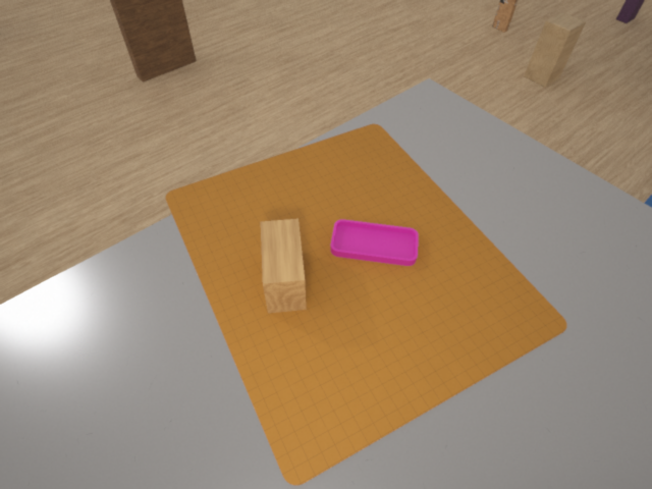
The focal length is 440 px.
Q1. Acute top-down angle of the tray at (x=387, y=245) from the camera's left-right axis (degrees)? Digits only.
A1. 9

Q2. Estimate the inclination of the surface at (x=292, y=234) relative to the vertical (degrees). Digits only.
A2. 90

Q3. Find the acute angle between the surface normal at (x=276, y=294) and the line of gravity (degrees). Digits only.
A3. 90

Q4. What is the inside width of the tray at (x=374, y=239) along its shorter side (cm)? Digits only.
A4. 4.7

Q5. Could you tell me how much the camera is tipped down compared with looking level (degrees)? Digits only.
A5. 52

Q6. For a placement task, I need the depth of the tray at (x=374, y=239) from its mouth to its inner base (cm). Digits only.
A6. 0.8

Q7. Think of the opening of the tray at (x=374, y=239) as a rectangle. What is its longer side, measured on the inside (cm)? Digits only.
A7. 10.4

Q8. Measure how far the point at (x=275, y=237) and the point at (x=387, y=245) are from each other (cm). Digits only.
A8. 15.6

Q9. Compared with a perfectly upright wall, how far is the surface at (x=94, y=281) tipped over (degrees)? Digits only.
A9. 90

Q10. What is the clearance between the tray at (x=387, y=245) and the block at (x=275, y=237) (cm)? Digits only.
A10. 3.9

